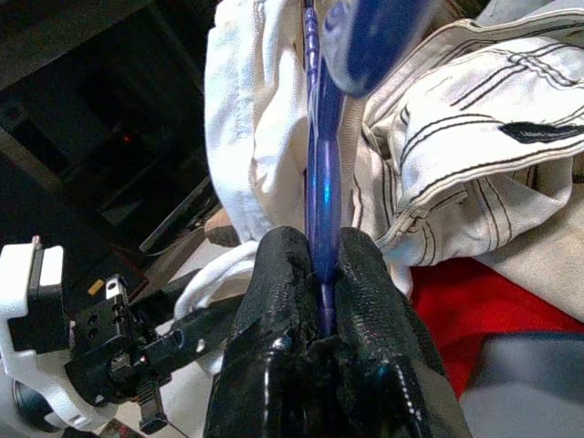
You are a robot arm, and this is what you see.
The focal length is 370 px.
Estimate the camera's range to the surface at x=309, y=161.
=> About 0.087 m
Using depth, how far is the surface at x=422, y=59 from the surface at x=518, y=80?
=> About 0.088 m
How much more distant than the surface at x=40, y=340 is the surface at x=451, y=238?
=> About 0.032 m
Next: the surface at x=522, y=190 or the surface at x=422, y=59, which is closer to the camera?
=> The surface at x=522, y=190
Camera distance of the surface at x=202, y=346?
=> About 0.215 m
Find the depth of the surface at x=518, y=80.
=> About 0.200 m
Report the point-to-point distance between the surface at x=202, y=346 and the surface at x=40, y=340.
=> About 0.080 m
